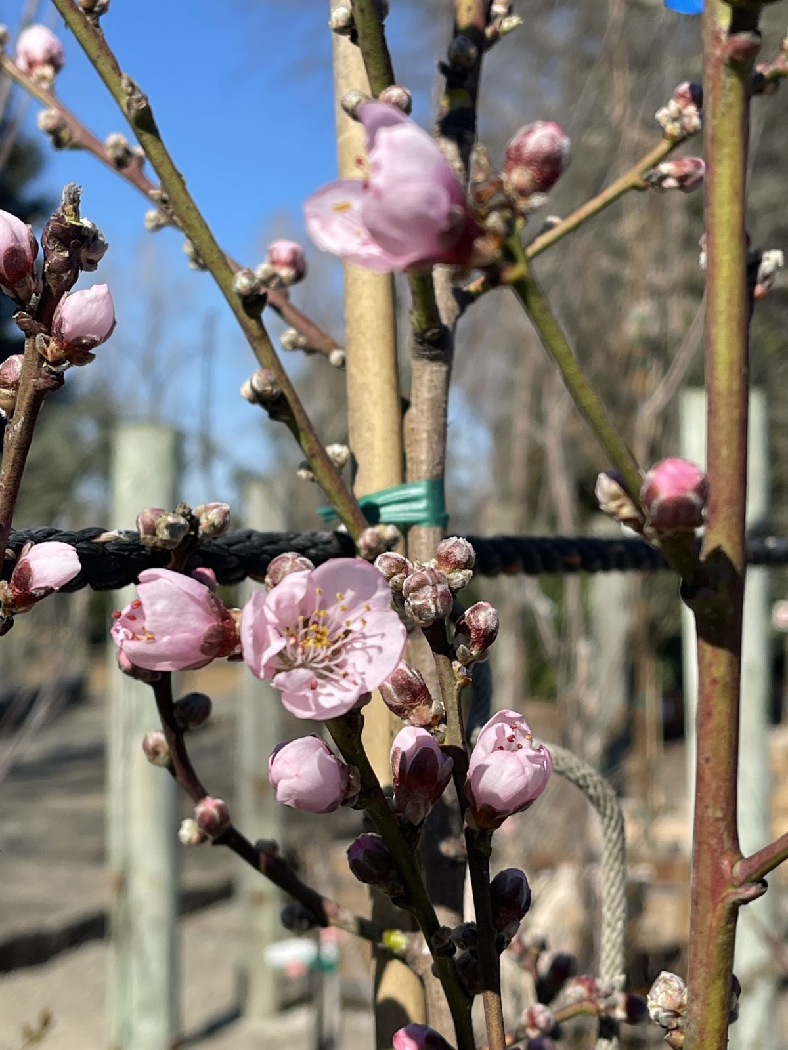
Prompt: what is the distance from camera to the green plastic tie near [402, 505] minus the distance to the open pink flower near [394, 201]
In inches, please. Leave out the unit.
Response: 6.9

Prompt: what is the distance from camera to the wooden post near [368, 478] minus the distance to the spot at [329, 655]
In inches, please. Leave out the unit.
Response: 6.1

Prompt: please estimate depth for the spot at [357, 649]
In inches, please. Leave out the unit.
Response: 12.4

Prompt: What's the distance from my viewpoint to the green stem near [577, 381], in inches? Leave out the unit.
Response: 11.5

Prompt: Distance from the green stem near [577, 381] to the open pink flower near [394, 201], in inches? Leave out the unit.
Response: 2.0

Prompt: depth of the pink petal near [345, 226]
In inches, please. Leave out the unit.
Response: 11.6

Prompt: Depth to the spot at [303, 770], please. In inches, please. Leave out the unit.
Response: 12.5

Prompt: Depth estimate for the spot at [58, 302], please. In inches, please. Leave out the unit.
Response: 13.5

